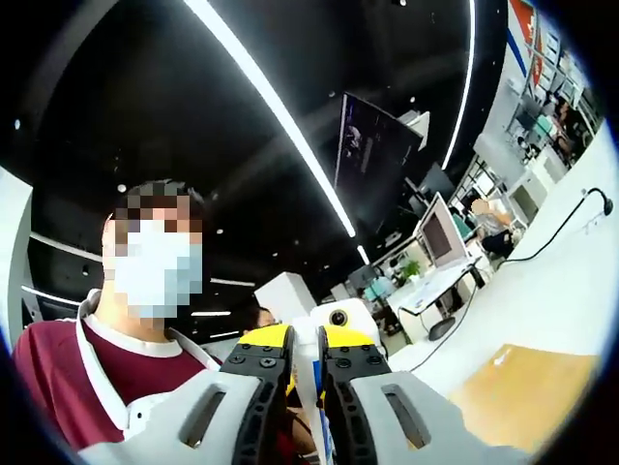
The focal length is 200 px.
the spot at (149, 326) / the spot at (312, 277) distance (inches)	218.3
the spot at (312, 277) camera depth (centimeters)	569.5
